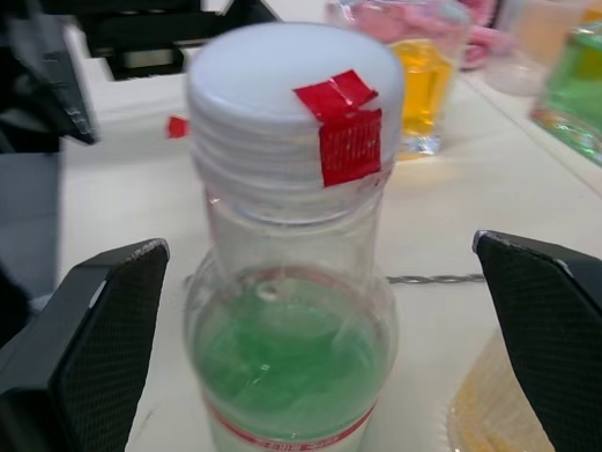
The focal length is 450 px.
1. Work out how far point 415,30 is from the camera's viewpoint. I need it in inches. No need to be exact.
Around 12 in
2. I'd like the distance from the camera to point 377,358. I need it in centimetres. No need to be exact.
Around 13 cm
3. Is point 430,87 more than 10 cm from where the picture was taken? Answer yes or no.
Yes
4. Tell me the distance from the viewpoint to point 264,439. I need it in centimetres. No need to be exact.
Around 12 cm
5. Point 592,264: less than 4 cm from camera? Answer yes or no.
No
